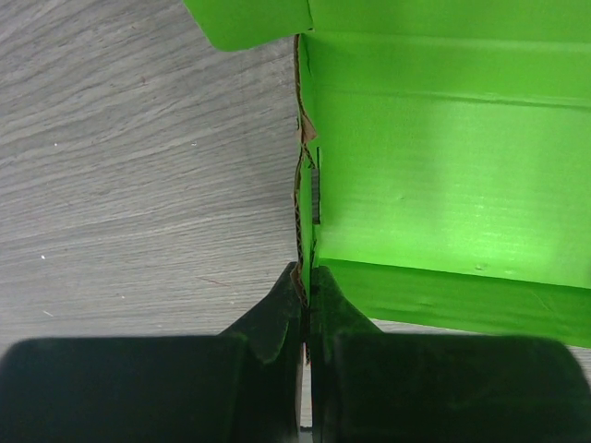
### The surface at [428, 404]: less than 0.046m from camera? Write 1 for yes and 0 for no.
1

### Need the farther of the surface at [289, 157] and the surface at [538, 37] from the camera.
The surface at [289, 157].

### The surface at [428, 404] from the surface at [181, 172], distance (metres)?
Roughly 0.138m.

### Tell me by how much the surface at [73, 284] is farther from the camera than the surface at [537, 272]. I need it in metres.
Roughly 0.085m.

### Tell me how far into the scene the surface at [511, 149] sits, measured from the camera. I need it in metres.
Roughly 0.117m.

